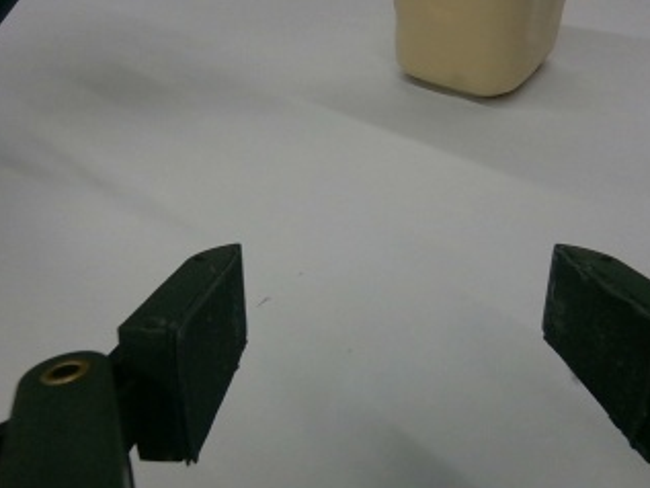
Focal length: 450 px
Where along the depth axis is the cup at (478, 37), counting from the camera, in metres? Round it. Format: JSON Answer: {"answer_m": 0.23}
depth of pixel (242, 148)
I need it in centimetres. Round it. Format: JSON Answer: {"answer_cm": 26}
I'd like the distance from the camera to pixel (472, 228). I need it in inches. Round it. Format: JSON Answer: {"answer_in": 8}
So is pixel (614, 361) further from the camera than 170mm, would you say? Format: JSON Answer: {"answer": false}
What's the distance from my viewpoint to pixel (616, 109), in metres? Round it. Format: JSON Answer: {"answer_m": 0.24}
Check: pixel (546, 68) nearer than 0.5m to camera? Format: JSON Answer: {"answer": true}
